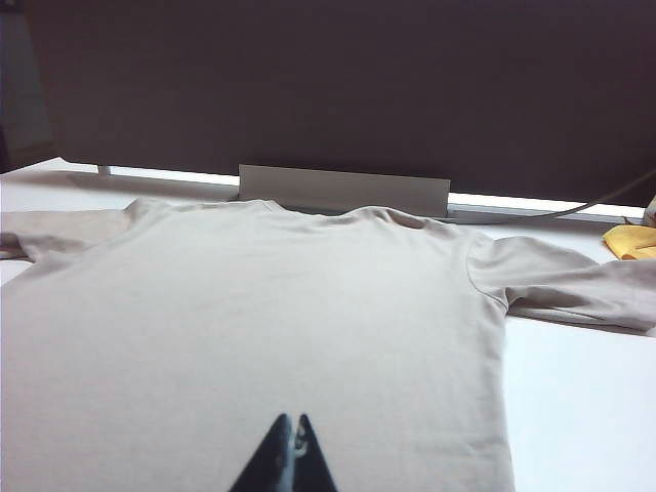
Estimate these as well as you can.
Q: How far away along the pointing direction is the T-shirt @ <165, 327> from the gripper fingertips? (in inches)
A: 10.9 in
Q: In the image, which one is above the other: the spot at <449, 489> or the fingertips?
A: The fingertips
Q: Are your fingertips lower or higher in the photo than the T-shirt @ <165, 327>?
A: Lower
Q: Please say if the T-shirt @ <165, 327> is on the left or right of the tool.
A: Left
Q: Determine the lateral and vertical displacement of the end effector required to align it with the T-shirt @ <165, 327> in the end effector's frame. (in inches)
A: Left by 6.3 in / down by 8.7 in
